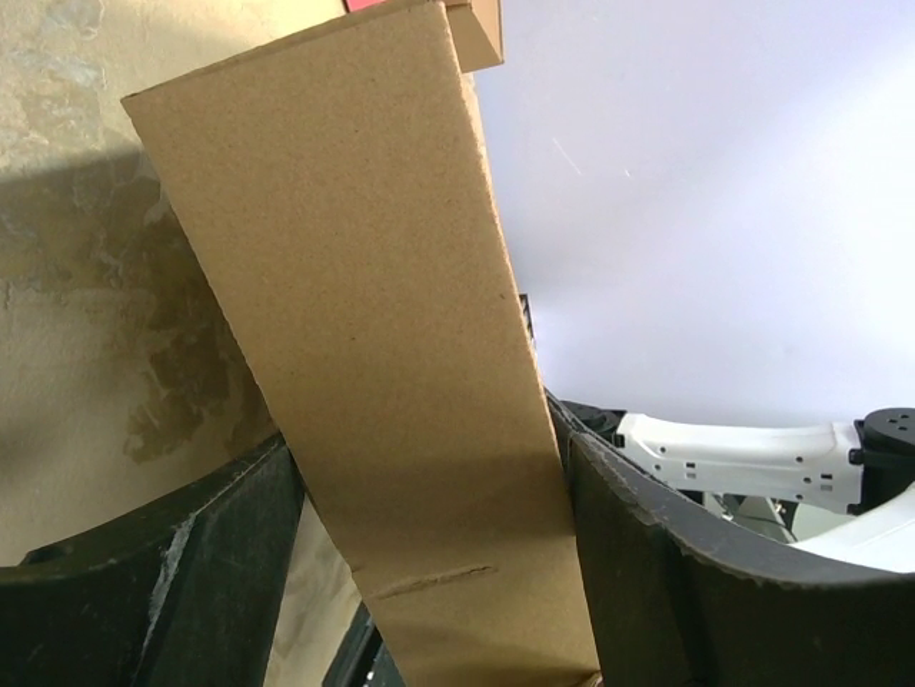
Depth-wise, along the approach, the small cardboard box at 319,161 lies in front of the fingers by 1.9 cm.
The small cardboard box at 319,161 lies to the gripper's left.
